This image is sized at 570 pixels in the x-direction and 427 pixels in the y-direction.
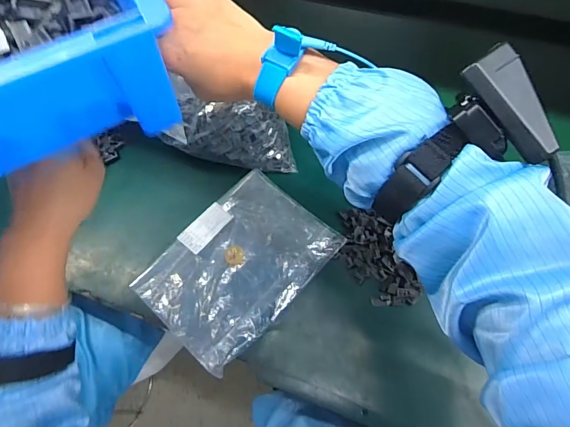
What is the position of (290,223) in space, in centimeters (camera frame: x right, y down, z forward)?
(0.8, 1.3, 51.3)

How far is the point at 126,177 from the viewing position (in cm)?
56.2

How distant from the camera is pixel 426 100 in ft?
0.810

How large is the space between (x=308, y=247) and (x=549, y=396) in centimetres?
33.2

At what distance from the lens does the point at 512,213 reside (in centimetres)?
20.5

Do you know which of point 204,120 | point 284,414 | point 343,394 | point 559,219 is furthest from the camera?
point 284,414

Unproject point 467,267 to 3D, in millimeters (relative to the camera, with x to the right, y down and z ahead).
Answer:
(102, 30, 216)

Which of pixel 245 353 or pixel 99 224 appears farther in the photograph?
pixel 99 224

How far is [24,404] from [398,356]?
1.217ft

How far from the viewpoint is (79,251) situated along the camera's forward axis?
20.53 inches

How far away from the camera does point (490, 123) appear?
22.5cm

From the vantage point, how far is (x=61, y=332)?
31.3 cm

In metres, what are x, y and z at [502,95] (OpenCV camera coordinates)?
(0.124, -0.067, 0.221)

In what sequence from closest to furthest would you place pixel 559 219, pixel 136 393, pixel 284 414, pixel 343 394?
pixel 559 219 → pixel 343 394 → pixel 284 414 → pixel 136 393

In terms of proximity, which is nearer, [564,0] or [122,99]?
[122,99]

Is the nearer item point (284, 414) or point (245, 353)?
point (245, 353)

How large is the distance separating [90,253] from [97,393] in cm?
28.5

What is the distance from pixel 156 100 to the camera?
0.703ft

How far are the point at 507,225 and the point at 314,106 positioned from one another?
0.140 meters

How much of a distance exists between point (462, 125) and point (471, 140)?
0.010m

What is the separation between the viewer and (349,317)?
1.524 feet

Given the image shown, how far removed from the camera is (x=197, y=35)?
0.974ft

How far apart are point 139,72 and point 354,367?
1.247ft
